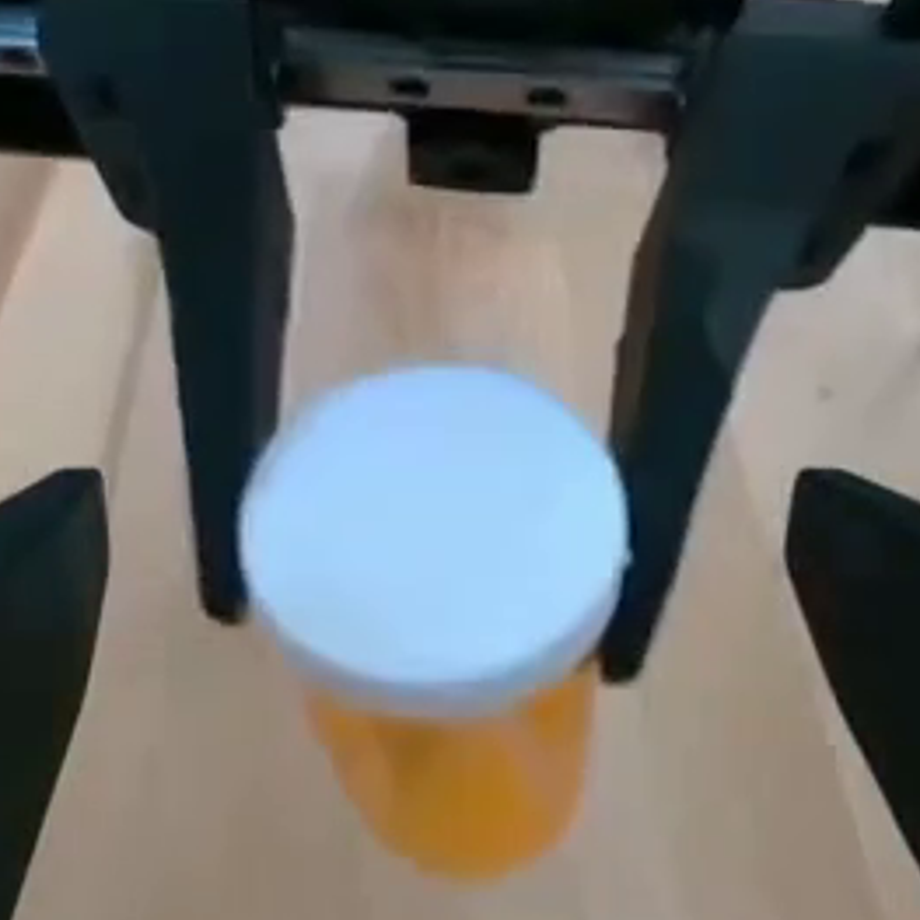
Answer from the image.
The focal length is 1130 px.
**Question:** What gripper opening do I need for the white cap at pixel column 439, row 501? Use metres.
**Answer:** 0.044 metres

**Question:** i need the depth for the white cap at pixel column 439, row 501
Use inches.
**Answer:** 5.3 inches

